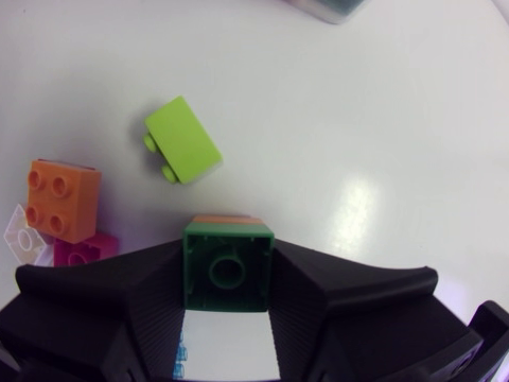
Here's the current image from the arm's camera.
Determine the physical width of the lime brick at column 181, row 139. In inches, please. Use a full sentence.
The lime brick at column 181, row 139 is roughly 0.8 in across.
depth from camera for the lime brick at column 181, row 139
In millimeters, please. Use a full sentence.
The distance from the camera to the lime brick at column 181, row 139 is 91 mm.
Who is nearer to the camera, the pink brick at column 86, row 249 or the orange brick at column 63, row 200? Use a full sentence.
Checking the pink brick at column 86, row 249 against the orange brick at column 63, row 200, the one with less depth is the orange brick.
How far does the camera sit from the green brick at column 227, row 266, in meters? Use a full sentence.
The estimated depth of the green brick at column 227, row 266 from the camera is 0.091 m.
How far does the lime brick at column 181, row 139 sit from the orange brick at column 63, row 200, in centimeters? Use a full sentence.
Between the orange brick at column 63, row 200 and the lime brick at column 181, row 139, the distance is 5.7 cm.
